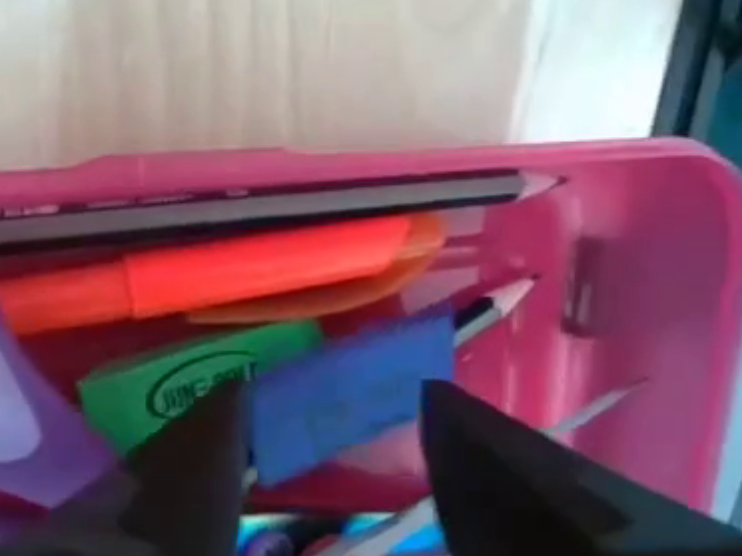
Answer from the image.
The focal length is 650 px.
Query: Should the end effector go left or right so it's aligned with the pink case @ (633, 234)?
Result: Easy: right.
Query: Robot self-check: advance 2 cm in gripper direction; still short of the pink case @ (633, 234)?
Result: yes
Query: Looking at the wrist feed, should the fingers be moved up or down to point at the pink case @ (633, 234)?
Result: Looks like up.
